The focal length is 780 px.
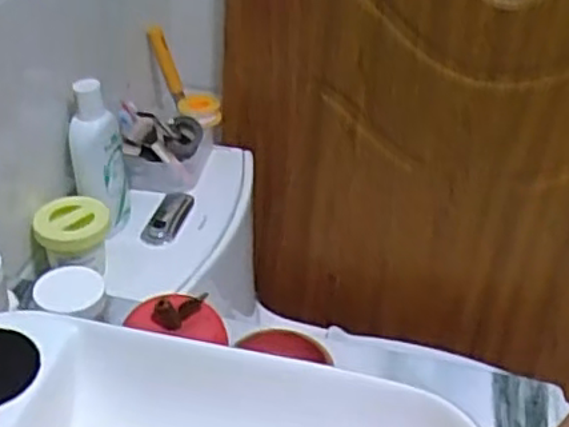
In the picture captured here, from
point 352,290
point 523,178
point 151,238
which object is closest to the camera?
point 151,238

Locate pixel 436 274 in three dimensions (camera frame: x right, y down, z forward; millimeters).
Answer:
(254, 101, 1335)

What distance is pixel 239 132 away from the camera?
1186 mm

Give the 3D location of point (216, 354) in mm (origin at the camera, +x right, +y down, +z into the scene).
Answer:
(-48, 99, 551)

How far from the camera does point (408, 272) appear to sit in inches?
52.60

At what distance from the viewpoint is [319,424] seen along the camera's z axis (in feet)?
1.797

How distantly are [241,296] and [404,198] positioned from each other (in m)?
0.310

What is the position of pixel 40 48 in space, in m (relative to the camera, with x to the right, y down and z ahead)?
(-0.262, -0.177, 0.817)

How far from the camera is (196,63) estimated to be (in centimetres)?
120.8

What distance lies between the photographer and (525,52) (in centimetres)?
110.1

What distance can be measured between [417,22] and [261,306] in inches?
20.95

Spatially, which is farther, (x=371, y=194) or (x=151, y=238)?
(x=371, y=194)

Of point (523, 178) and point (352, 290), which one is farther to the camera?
point (352, 290)

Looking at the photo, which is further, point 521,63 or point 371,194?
point 371,194

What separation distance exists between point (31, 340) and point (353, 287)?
0.853 meters

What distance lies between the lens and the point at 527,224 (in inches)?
50.34

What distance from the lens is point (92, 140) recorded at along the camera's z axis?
882 millimetres

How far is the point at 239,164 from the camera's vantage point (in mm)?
1173

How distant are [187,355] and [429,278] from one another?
847mm

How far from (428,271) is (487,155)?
9.21 inches

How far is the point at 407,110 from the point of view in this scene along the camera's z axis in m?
1.161

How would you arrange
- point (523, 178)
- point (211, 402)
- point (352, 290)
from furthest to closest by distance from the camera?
point (352, 290)
point (523, 178)
point (211, 402)

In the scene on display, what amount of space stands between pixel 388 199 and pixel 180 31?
1.375 feet
